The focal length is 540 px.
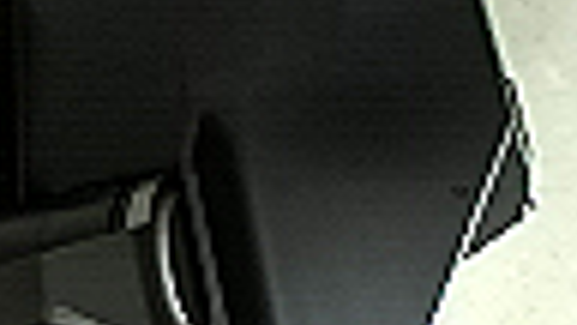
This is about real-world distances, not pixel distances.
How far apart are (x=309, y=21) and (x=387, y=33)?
59mm

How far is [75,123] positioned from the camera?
0.485 m

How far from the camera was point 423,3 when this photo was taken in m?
0.413

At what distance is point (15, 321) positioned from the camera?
0.248 metres

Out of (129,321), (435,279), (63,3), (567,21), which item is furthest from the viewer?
(567,21)

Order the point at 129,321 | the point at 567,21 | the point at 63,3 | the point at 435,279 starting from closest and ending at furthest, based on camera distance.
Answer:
1. the point at 129,321
2. the point at 435,279
3. the point at 63,3
4. the point at 567,21

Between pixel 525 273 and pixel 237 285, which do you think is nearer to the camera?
pixel 237 285

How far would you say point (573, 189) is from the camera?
65.2cm

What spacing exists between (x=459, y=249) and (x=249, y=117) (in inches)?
6.93

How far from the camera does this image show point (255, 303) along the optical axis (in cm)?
39.6

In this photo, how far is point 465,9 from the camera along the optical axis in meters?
0.409

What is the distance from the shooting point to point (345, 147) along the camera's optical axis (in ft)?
1.339

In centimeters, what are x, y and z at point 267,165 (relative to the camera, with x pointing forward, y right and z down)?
(41.0, -1.7, 0.2)

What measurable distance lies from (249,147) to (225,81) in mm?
56

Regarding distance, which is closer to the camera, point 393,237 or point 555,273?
point 393,237

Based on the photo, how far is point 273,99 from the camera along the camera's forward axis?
1.365 ft

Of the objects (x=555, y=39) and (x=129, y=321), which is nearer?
(x=129, y=321)

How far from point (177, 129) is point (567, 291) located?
1.583ft

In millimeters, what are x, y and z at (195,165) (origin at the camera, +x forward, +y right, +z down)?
(390, -68, 2)

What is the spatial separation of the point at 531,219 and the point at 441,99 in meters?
0.317

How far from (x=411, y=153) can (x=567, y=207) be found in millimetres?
338

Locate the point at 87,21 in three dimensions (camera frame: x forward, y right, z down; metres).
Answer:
(0.501, -0.195, -0.137)

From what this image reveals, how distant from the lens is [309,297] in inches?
15.63
